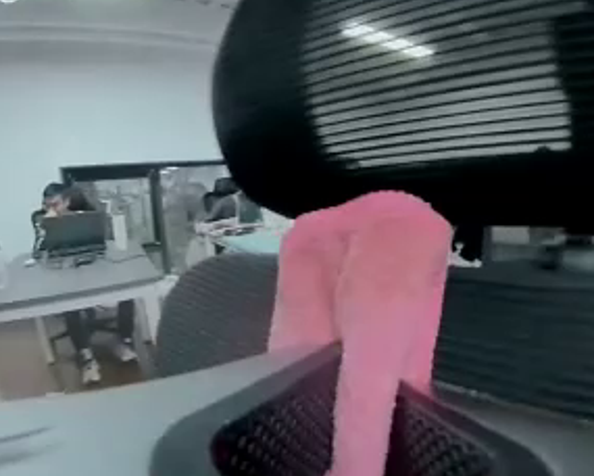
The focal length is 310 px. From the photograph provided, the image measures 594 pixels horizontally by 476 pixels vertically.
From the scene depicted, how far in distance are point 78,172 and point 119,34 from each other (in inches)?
48.90

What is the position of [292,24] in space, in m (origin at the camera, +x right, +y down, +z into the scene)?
(-0.005, -0.087, 0.113)

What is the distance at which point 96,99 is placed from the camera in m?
2.578

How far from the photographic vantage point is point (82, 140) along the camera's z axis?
258.8 cm

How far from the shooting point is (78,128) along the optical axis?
2551mm

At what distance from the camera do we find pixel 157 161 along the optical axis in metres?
2.973

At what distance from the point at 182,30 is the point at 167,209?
170.3 centimetres

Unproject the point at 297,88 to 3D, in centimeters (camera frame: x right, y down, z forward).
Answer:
(-0.2, -6.1, 12.2)

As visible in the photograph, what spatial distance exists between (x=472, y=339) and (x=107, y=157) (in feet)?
10.781

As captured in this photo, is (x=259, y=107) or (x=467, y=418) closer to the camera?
(x=467, y=418)

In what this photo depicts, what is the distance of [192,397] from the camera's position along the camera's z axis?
0.074 meters

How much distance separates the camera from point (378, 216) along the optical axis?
0.101 meters

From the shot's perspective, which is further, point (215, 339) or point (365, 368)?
point (215, 339)

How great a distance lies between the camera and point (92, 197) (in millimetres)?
2825

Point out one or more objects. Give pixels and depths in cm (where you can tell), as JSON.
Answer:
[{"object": "pink cloth", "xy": [363, 318], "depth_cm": 9.8}, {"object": "desk", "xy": [61, 289]}]

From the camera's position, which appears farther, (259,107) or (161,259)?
(161,259)

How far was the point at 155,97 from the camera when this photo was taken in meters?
2.822

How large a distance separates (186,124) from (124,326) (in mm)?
1960
